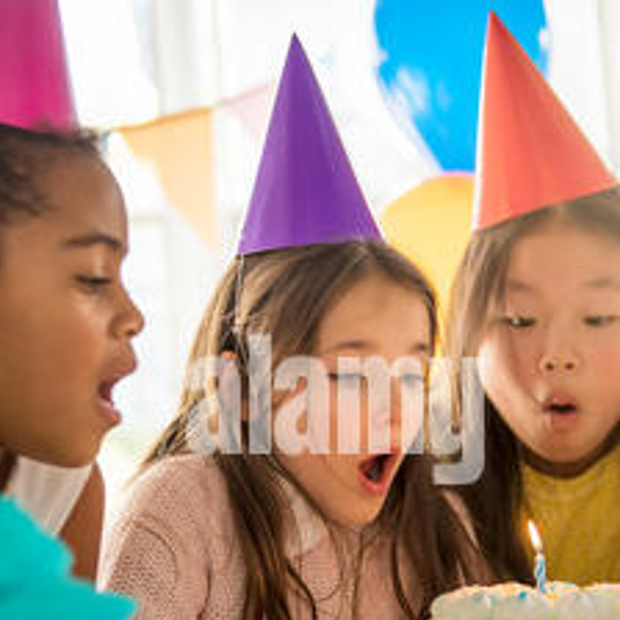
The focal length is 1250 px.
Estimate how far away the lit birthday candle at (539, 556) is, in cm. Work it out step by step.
Edges: (533, 520), (541, 591)
Actual size ≈ 5.3 cm
Size in the image = √((541 - 533)² + (591 - 520)²) = 71 px
Distance from the camera = focal length × actual size / size in the image = 1250 × 5.3 / 71 = 93.3 cm
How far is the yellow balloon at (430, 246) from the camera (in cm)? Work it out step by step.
Edges: (444, 173), (444, 310)
Actual size ≈ 10.5 cm
Size in the image = 310 - 173 = 137 px
Distance from the camera = focal length × actual size / size in the image = 1250 × 10.5 / 137 = 95.8 cm
